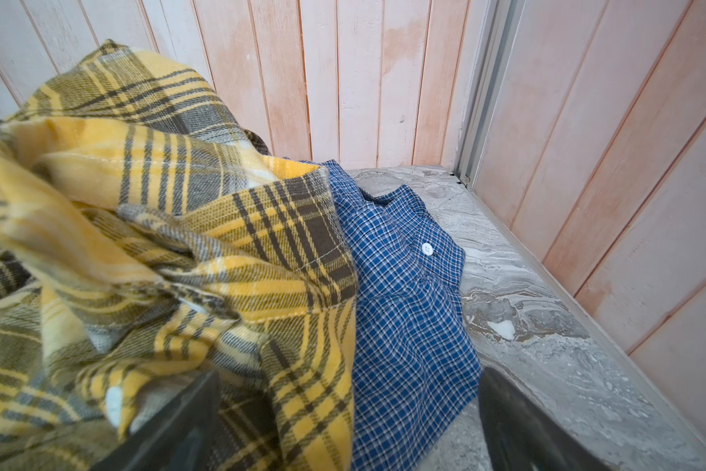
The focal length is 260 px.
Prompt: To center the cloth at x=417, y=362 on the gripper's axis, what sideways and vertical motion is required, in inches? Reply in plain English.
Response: The alignment correction needed for the cloth at x=417, y=362 in the gripper's frame is 2 inches to the right and 3 inches down.

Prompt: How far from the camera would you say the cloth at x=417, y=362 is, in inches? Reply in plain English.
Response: The distance between the camera and the cloth at x=417, y=362 comes out to 7 inches.

